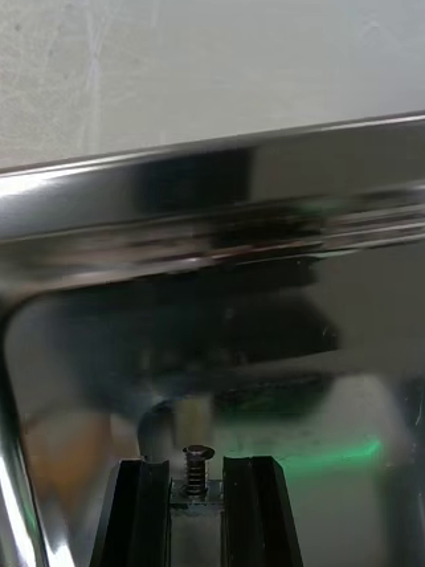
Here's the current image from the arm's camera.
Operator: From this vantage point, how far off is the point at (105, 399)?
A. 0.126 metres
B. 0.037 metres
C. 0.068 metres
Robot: A
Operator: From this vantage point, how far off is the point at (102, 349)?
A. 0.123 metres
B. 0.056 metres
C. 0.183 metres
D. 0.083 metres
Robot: A
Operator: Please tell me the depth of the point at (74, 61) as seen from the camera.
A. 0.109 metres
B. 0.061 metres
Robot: A
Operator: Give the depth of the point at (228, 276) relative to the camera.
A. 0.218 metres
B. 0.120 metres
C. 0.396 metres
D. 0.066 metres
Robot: B
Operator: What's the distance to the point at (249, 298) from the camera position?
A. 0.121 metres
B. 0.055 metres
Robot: A
